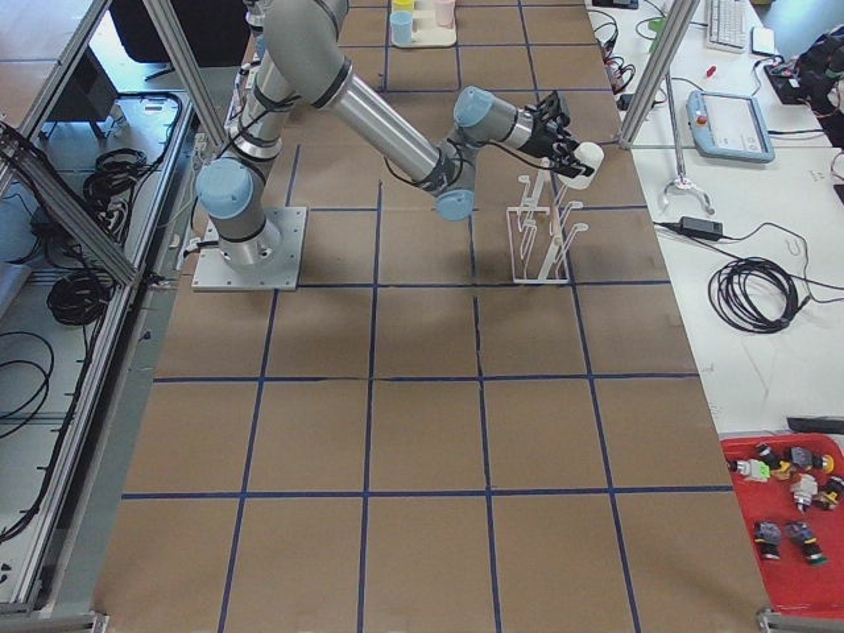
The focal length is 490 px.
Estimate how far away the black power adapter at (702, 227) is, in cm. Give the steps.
True size ≈ 11.7 cm
Opposite edges: (680, 224), (723, 230)
Size in the image = √((723 − 680)² + (230 − 224)²) = 43 px
Depth = focal length × true size ÷ size in the image = 490 × 11.7 ÷ 43 = 133.3 cm
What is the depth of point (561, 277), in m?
1.18
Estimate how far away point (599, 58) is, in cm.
163.4
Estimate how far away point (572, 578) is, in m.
0.87
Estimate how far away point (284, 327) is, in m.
1.12
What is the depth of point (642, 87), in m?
1.25
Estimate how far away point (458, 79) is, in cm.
156.8
